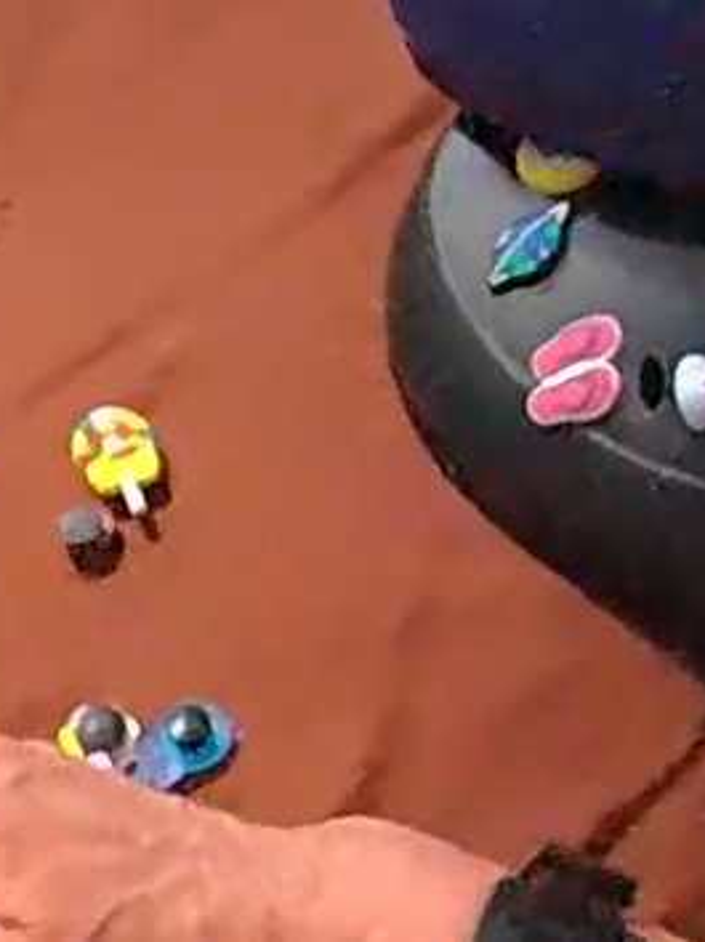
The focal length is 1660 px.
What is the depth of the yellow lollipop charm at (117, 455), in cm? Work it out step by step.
Endpoints: (130, 408), (130, 517)
True size ~ 3.0 cm
Size in the image = 517 - 408 = 109 px
Distance from the camera = focal length * true size / size in the image = 1660 * 3.0 / 109 = 45.7 cm
